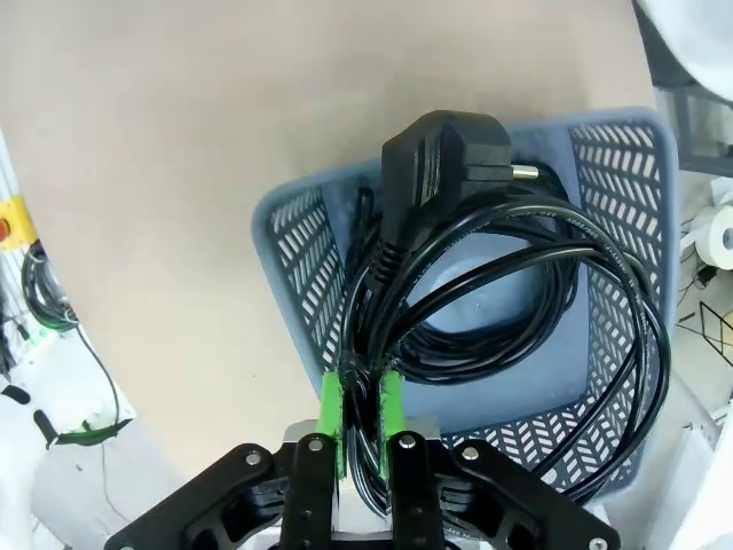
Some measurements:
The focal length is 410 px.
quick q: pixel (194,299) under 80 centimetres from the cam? Yes
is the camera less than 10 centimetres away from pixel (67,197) No
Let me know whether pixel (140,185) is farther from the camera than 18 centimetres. Yes
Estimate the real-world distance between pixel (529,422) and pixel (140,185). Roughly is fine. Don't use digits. Forty-three centimetres
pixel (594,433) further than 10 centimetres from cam Yes
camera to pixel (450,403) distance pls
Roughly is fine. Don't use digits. Thirty-eight centimetres
